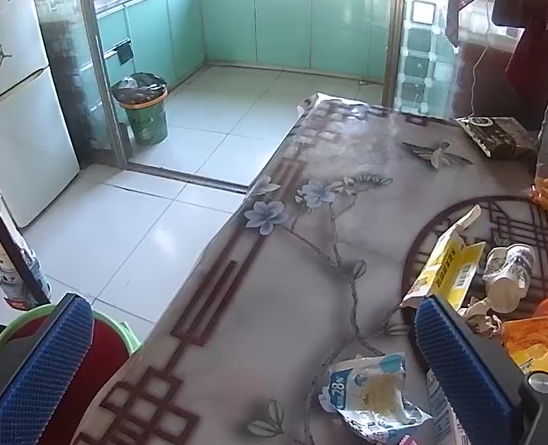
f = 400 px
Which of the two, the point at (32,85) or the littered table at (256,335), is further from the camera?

the point at (32,85)

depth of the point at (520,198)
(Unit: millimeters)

567 mm

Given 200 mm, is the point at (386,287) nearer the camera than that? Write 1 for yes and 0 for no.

0

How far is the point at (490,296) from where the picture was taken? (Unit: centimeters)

41.0 cm

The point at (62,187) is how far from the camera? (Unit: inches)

70.4 in

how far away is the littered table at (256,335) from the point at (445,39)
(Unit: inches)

43.2 in

